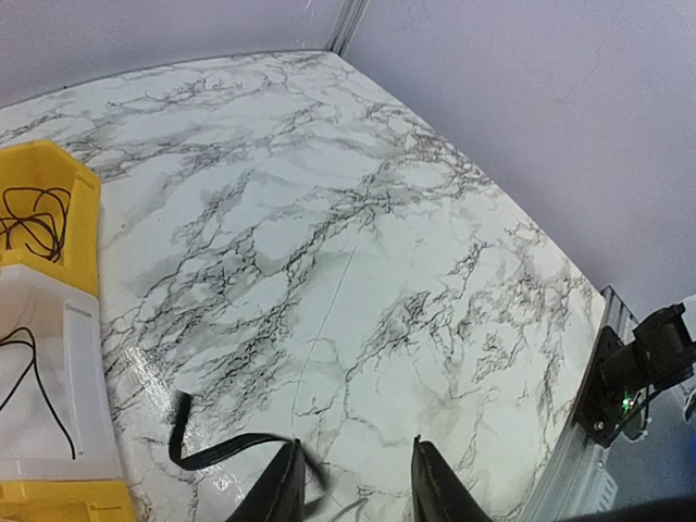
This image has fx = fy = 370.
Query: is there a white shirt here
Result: No
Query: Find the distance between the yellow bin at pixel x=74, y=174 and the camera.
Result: Its depth is about 0.233 meters.
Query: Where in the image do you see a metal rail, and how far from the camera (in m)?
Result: x=593, y=457, 0.315 meters
